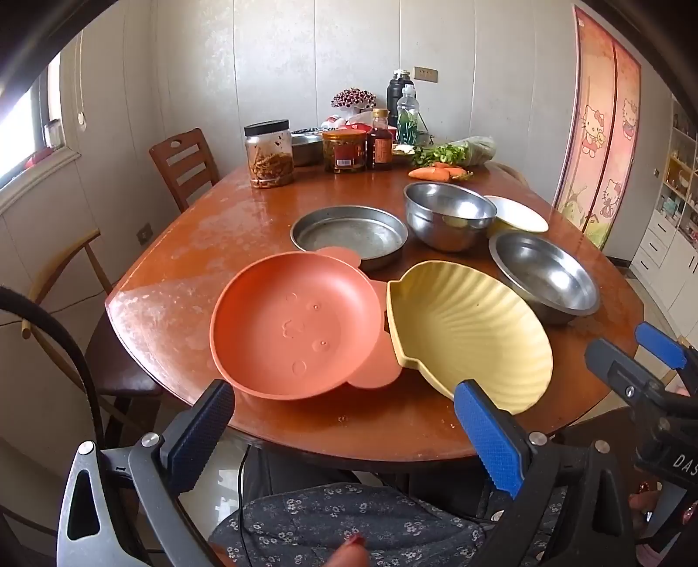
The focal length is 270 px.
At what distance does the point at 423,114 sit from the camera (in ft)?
3.42

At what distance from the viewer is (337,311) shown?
22.9 cm

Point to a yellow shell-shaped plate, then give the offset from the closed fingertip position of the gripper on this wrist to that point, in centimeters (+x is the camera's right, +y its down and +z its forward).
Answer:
(471,332), offset (10.6, -1.2, 7.7)

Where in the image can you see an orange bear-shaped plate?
[297, 323]

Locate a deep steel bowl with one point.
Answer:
(449, 214)

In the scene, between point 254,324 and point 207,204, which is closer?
point 254,324

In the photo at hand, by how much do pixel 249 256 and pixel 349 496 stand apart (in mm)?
301

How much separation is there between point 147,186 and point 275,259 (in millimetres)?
1306

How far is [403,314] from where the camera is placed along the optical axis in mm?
207

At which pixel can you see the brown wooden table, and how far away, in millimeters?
[210,244], 335 millimeters

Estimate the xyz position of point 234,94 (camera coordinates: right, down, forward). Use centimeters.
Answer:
(-55.0, -103.3, 92.3)

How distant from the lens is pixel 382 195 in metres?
0.44

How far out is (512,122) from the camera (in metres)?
1.00

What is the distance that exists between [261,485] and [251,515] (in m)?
0.10

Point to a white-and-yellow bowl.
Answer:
(517, 214)

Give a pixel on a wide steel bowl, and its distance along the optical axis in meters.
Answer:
(545, 275), 0.265 meters

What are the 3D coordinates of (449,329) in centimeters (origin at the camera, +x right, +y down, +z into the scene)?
(8.6, 2.0, 21.0)

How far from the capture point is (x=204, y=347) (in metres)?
0.21

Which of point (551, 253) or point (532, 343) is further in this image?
point (551, 253)

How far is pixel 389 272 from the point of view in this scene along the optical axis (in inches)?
10.93

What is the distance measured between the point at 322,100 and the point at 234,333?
1.27 m

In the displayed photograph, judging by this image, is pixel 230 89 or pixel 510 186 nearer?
pixel 510 186

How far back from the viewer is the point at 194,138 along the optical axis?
0.99m
